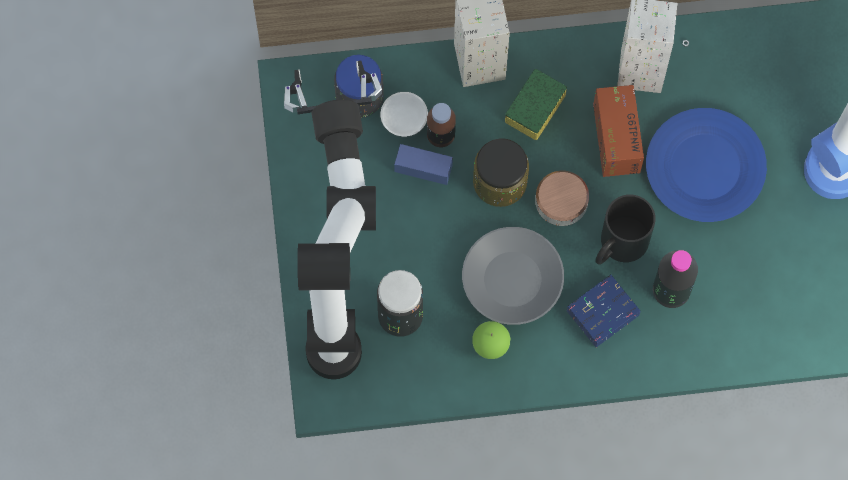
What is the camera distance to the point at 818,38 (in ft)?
14.018

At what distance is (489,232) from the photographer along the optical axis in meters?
4.146

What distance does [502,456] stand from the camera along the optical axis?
4.914 metres

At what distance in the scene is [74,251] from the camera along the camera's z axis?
5.034m

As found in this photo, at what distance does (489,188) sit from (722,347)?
0.447 m

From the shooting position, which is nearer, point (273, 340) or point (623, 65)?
point (623, 65)

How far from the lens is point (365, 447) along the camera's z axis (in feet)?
16.139

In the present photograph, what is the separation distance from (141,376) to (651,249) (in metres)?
1.228

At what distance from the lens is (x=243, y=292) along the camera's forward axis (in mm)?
5010

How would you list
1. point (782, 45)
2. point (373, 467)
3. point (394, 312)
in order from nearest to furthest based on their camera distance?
1. point (394, 312)
2. point (782, 45)
3. point (373, 467)

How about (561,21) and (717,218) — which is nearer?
(717,218)

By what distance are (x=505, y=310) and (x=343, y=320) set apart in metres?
0.345

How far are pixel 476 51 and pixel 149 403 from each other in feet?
3.940

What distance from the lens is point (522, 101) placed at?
13.772ft

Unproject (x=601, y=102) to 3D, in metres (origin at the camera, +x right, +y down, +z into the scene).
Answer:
(0.284, -0.220, 4.157)

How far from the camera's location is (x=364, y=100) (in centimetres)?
393.0

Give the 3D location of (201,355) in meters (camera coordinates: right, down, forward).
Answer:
(-0.425, 0.221, 4.972)
